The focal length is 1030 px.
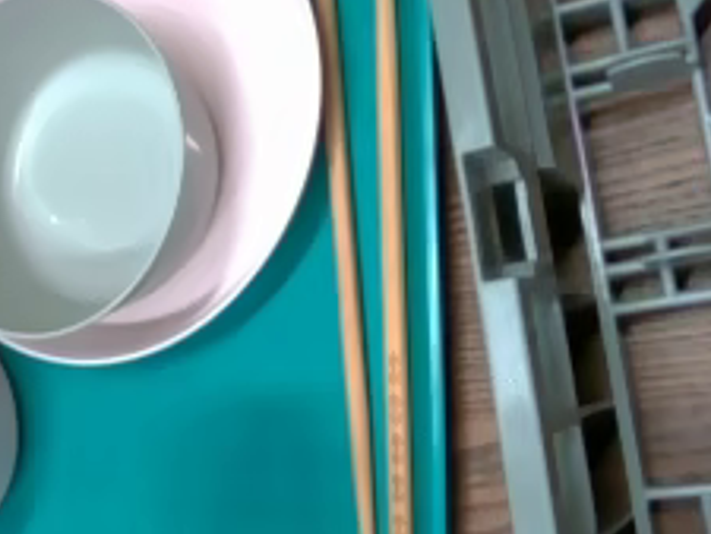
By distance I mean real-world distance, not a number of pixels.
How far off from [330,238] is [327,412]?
0.194 feet

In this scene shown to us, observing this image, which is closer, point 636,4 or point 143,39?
point 636,4

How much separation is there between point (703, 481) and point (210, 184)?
0.18m

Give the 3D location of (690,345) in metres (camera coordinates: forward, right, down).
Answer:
(0.306, 0.094, 0.023)

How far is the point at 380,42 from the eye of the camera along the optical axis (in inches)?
13.54

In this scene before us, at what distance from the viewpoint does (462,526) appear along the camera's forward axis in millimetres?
332

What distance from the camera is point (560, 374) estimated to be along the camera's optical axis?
0.25m

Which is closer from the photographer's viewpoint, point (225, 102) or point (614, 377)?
point (614, 377)

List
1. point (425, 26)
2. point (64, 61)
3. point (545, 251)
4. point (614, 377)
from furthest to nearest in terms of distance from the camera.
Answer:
point (64, 61), point (425, 26), point (614, 377), point (545, 251)

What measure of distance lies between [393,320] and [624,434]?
79 mm

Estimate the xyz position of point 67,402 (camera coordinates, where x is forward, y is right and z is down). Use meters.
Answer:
(0.388, -0.112, 0.053)

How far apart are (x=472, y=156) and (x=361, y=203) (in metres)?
0.12

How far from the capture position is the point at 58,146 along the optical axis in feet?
1.27

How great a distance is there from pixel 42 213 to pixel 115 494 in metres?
0.11

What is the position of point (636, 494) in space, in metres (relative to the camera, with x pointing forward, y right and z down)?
(0.297, 0.078, 0.064)

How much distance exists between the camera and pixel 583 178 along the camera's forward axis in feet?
1.04

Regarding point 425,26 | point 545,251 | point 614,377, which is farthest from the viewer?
point 425,26

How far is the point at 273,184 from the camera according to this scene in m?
0.35

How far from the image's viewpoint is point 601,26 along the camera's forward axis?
324mm

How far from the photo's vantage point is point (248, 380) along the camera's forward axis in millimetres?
360

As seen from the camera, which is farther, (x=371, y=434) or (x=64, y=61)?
(x=64, y=61)

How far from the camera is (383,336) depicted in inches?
13.33

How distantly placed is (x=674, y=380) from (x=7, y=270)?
0.23 metres
